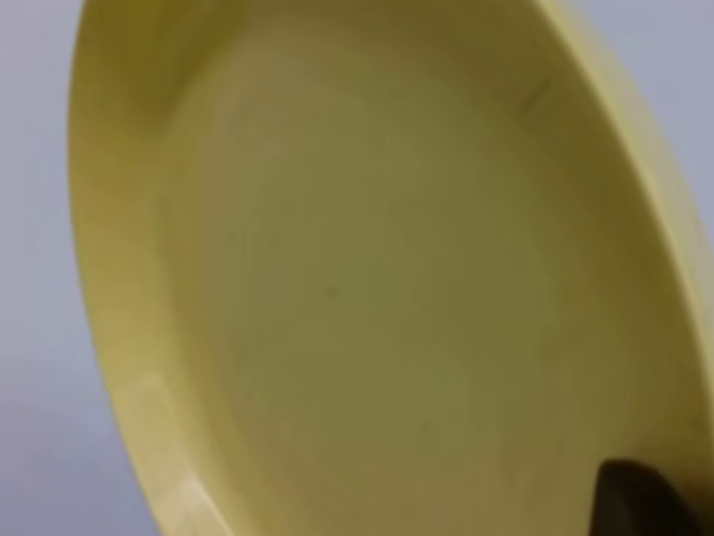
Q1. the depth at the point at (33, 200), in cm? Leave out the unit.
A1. 36.8

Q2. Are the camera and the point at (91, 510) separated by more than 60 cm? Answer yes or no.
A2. No

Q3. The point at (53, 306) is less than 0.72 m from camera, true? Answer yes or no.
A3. Yes

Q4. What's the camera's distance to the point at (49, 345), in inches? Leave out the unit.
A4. 14.4

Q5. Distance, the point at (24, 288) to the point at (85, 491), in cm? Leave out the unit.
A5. 10.2

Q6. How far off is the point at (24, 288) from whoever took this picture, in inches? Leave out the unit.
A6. 14.5

